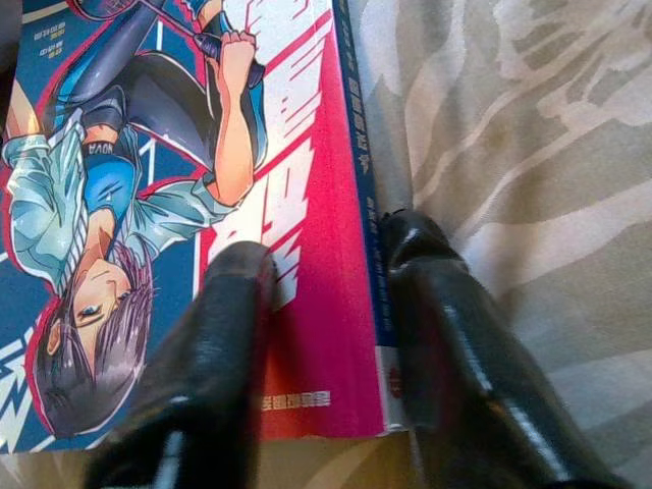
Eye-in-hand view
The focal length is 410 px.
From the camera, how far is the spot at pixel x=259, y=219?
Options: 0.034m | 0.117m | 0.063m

0.117m

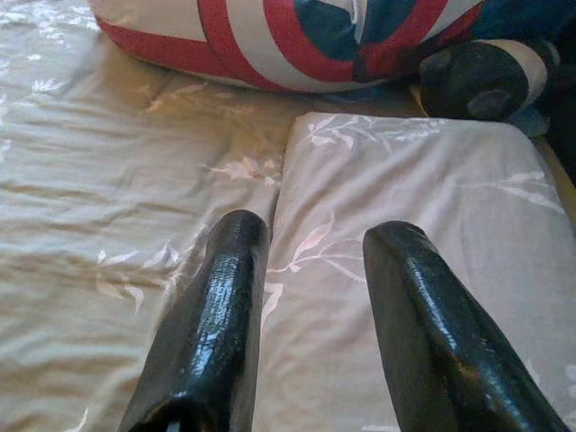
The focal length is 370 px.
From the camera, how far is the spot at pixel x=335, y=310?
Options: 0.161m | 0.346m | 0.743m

0.346m

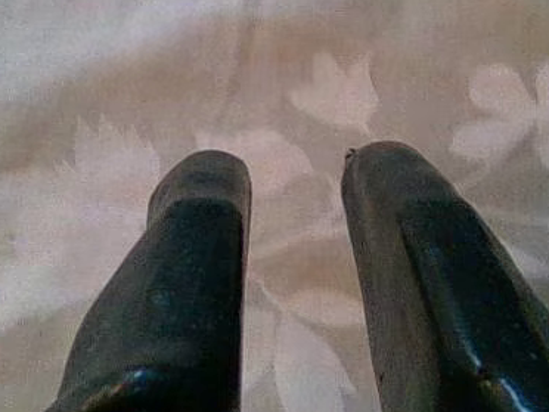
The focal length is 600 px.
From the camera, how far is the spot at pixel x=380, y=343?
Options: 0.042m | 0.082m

0.082m

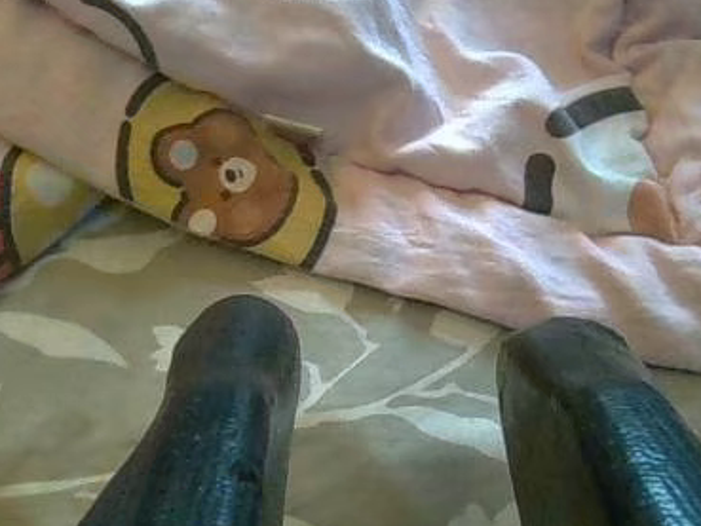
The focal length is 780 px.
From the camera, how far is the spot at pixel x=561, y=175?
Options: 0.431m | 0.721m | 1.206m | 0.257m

0.257m

